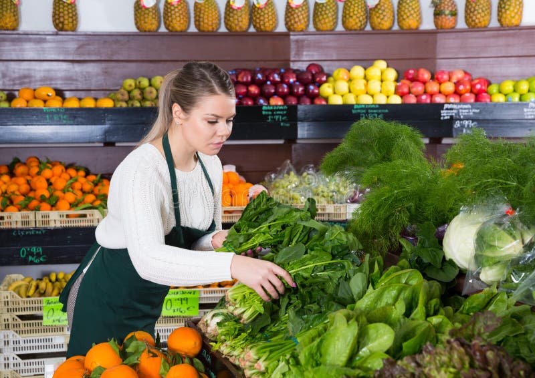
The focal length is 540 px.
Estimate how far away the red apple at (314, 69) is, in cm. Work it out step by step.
Edges: (305, 69), (323, 69)
Physical size ≈ 13.8 cm
Apparent size = 323 - 305 = 18 px
Depth = focal length * physical size / apparent size = 540 * 13.8 / 18 = 414.0 cm
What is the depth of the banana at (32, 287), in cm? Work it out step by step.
Edges: (34, 279), (29, 297)
Physical size ≈ 11.1 cm
Apparent size = sqrt((34 - 29)^2 + (297 - 279)^2) = 19 px
Depth = focal length * physical size / apparent size = 540 * 11.1 / 19 = 315.5 cm
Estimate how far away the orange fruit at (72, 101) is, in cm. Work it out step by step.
Edges: (63, 102), (79, 102)
Physical size ≈ 11.6 cm
Apparent size = 79 - 63 = 16 px
Depth = focal length * physical size / apparent size = 540 * 11.6 / 16 = 391.5 cm
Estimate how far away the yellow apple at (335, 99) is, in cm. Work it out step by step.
Edges: (327, 99), (343, 99)
Physical size ≈ 11.4 cm
Apparent size = 343 - 327 = 16 px
Depth = focal length * physical size / apparent size = 540 * 11.4 / 16 = 384.8 cm
